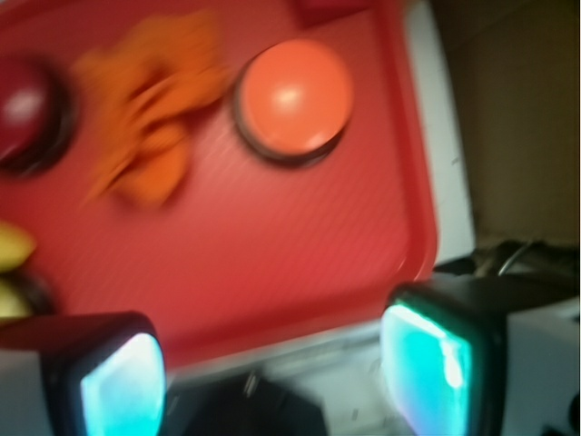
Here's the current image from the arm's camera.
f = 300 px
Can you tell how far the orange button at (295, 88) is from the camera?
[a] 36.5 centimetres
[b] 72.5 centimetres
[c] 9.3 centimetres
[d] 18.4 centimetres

d

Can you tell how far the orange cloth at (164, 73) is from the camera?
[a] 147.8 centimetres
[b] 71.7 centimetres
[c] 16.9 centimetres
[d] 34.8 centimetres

c

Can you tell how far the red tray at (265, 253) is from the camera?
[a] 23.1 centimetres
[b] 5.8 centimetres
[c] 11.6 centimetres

a

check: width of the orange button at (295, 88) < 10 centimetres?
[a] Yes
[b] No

a

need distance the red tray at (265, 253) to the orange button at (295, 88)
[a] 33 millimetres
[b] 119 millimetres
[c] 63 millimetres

b

